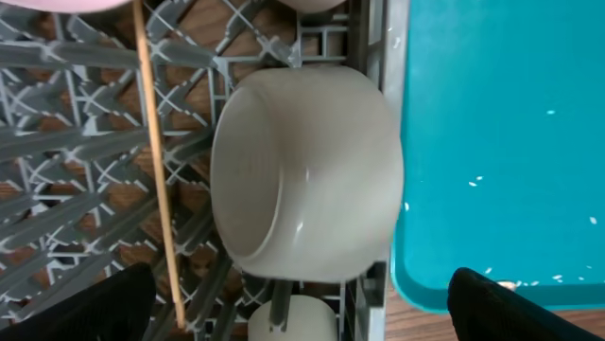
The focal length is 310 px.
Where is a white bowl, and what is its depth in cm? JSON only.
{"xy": [302, 185], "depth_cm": 11.6}
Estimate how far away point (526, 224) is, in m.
0.26
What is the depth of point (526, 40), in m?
0.22
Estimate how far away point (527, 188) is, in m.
0.25
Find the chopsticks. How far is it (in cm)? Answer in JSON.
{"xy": [158, 170], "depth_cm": 22.4}
